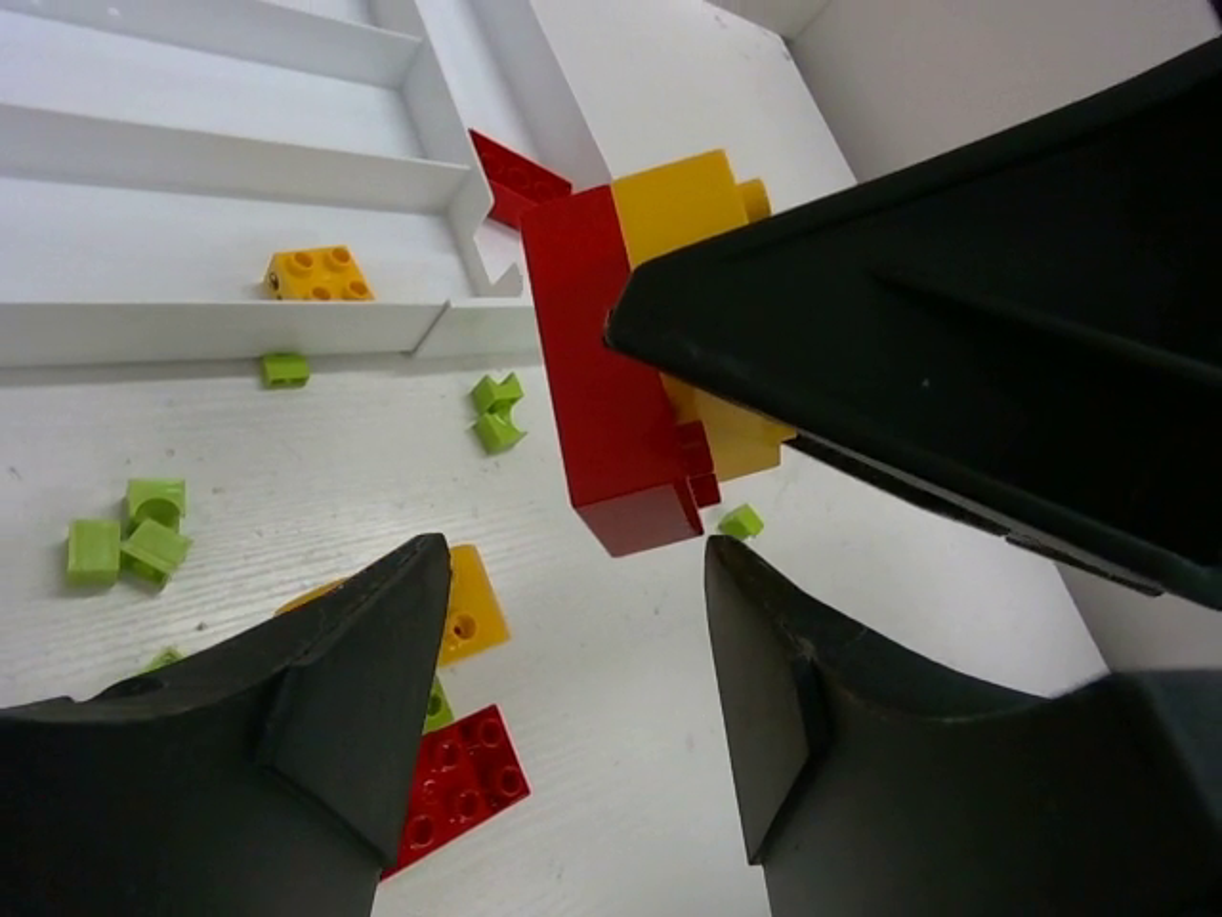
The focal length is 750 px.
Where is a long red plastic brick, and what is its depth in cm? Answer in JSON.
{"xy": [631, 491], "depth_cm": 12.1}
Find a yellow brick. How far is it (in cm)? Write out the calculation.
Position in the image: (325, 276)
Edge pixels: (265, 276), (359, 272)
Apparent span = √((359 − 265)² + (276 − 272)²) = 94 px
True span ≈ 3.6 cm
Depth = focal length × true span ÷ apparent span = 750 × 3.6 ÷ 94 = 28.7 cm
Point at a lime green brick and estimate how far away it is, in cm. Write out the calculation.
Position in the image: (90, 535)
Edge pixels: (93, 520), (93, 585)
Apparent span = 585 − 520 = 65 px
True span ≈ 2.0 cm
Depth = focal length × true span ÷ apparent span = 750 × 2.0 ÷ 65 = 23.1 cm
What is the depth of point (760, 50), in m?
0.731
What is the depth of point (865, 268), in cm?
10.2
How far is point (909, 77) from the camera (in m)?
0.727
